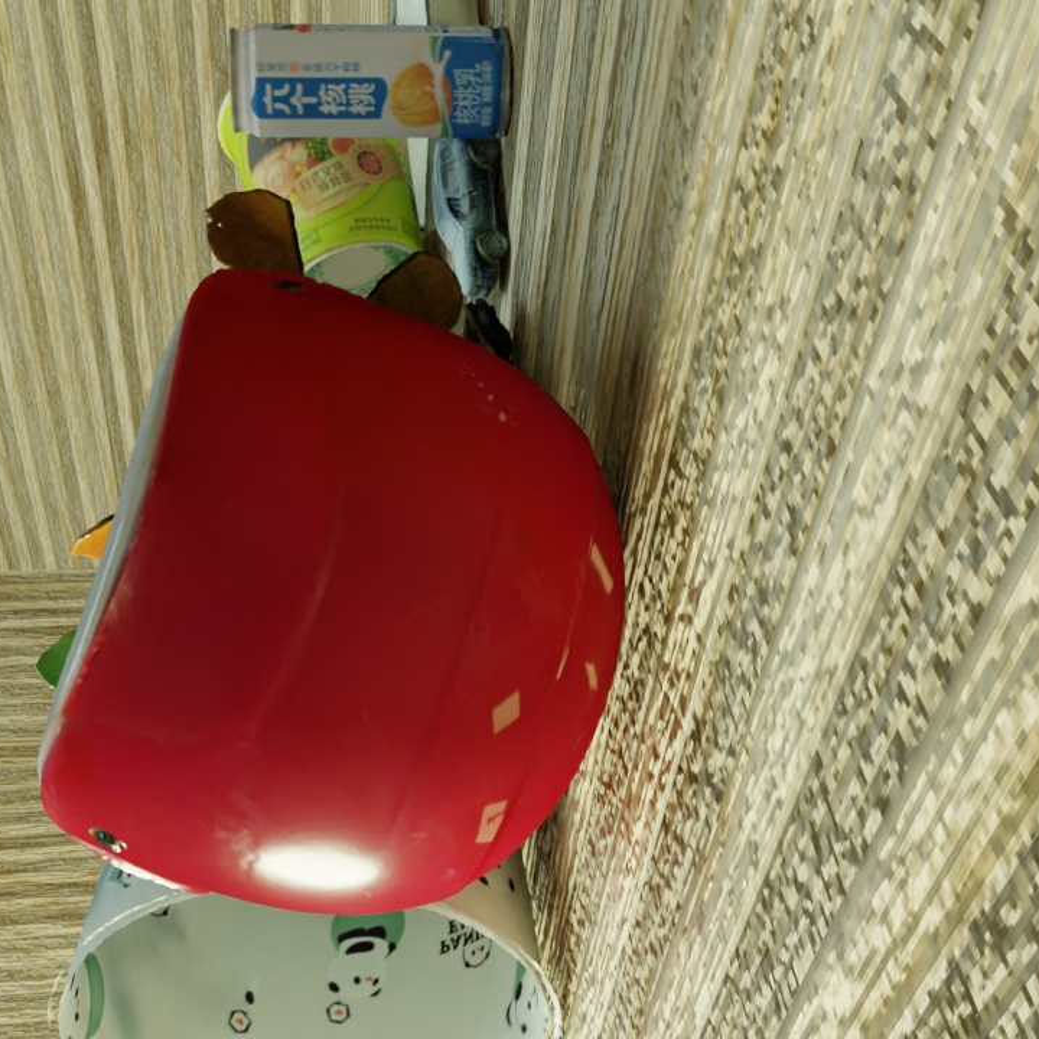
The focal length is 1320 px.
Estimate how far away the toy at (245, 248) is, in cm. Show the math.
Edges: (37, 668), (456, 290)
Real span ≈ 24.4 cm
Span in the image = √((456 - 37)² + (668 - 290)²) = 564 px
Depth = focal length × real span / span in the image = 1320 × 24.4 / 564 = 57.1 cm
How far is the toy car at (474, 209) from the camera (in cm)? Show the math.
Edges: (462, 139), (476, 300)
Real span ≈ 8.3 cm
Span in the image = √((476 - 462)² + (300 - 139)²) = 162 px
Depth = focal length × real span / span in the image = 1320 × 8.3 / 162 = 67.6 cm
